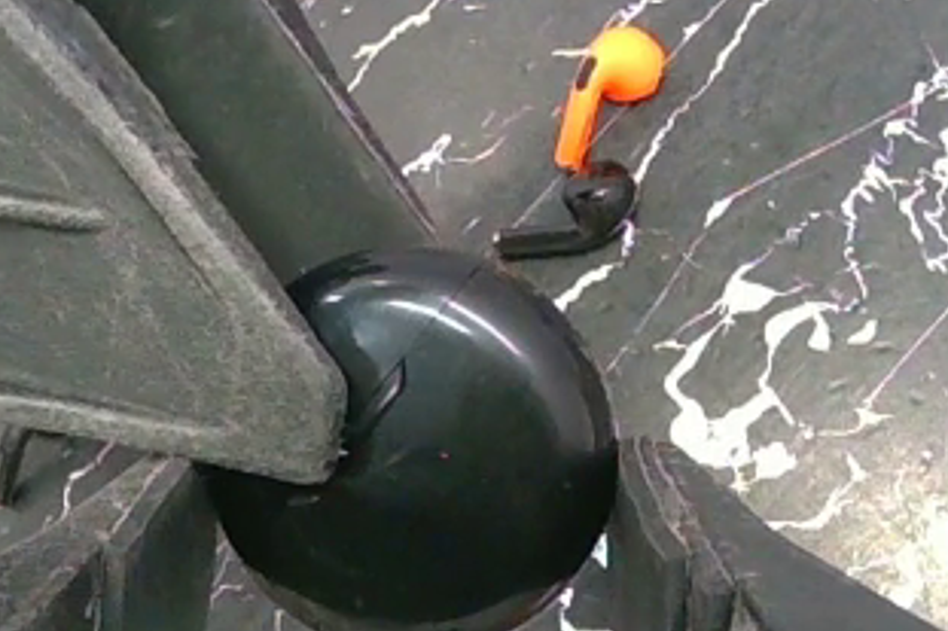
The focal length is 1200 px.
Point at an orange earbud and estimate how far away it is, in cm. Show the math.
Position in the image: (620, 71)
Edge pixels: (558, 135), (650, 38)
Apparent span = sqrt((650 - 558)^2 + (135 - 38)^2) = 134 px
Real span: about 2.8 cm
Depth = focal length * real span / apparent span = 1200 * 2.8 / 134 = 25.1 cm
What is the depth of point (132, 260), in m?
0.125
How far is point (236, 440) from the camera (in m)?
0.128
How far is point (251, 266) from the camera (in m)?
0.125
